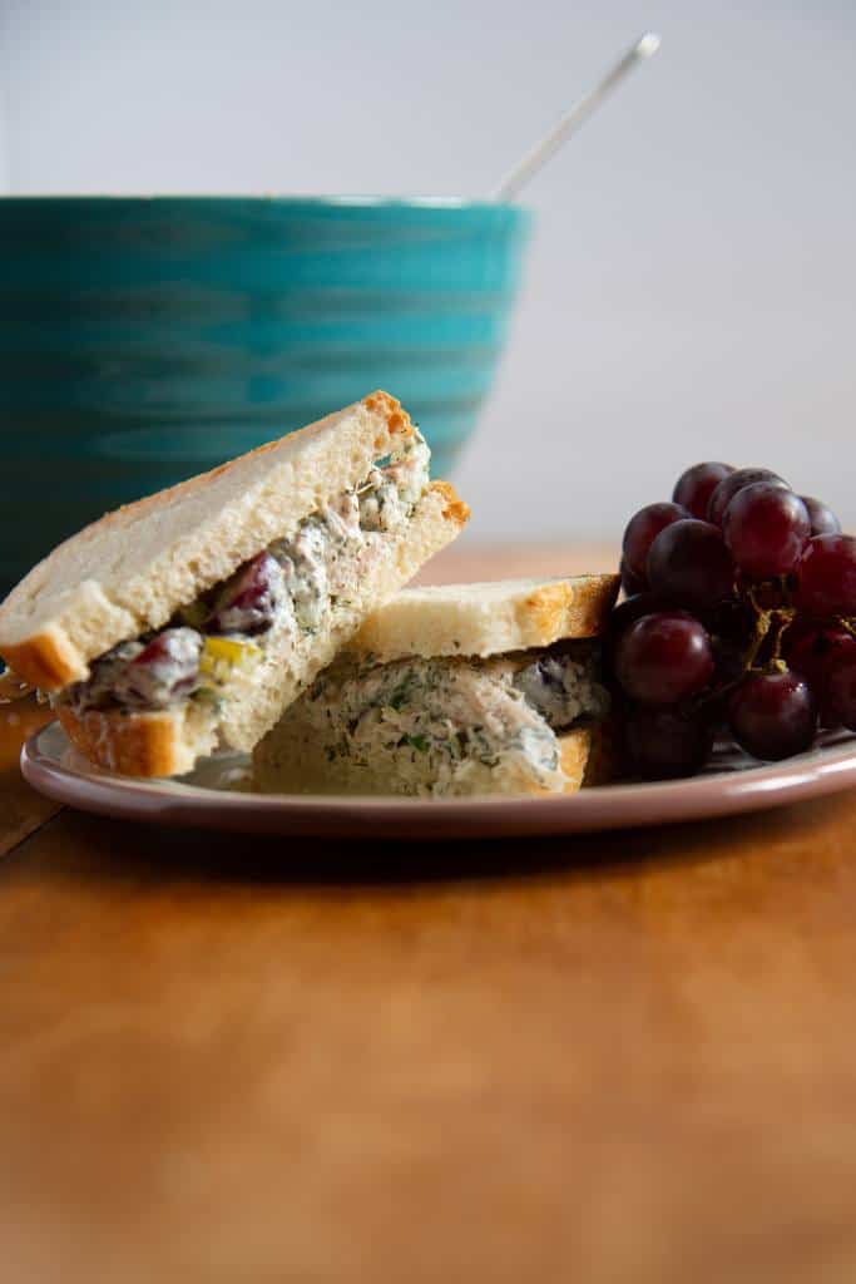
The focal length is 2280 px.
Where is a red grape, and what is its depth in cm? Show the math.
Location: (663, 657)
Endpoints: (622, 684), (706, 633)
Span in the image = sqrt((706 - 622)^2 + (684 - 633)^2) = 98 px
Physical span: about 2.3 cm
Depth = focal length * physical span / span in the image = 2280 * 2.3 / 98 = 53.5 cm
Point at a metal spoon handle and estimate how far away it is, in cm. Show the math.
Location: (575, 118)
Endpoints: (495, 199), (654, 35)
Span in the image = sqrt((654 - 495)^2 + (199 - 35)^2) = 228 px
Physical span: about 7.1 cm
Depth = focal length * physical span / span in the image = 2280 * 7.1 / 228 = 71.0 cm
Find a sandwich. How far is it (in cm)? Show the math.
Location: (456, 696)
Endpoints: (253, 757), (599, 655)
Span in the image = sqrt((599 - 253)^2 + (757 - 655)^2) = 361 px
Physical span: about 8.3 cm
Depth = focal length * physical span / span in the image = 2280 * 8.3 / 361 = 52.4 cm
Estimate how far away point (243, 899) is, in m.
0.472
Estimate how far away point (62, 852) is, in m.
0.506
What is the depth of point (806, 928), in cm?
45.1
